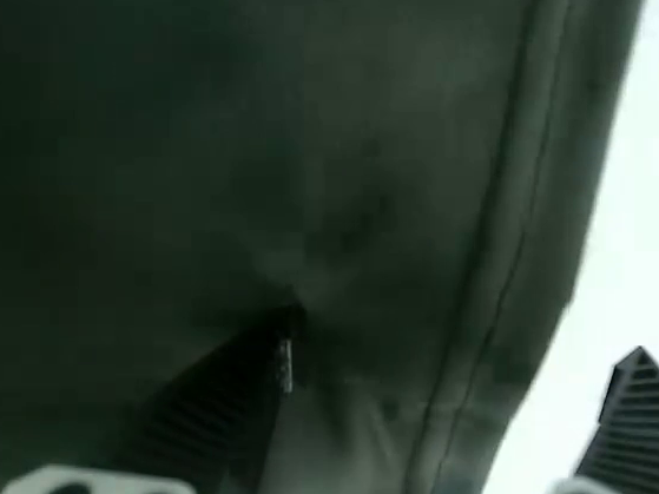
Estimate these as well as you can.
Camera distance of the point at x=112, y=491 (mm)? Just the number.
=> 73
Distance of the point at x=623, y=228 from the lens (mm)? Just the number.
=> 124
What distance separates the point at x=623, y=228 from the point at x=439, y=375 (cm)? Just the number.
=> 5.8
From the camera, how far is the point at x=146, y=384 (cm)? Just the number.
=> 14.0
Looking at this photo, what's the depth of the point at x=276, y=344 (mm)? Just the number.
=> 117
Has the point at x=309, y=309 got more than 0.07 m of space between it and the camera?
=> yes
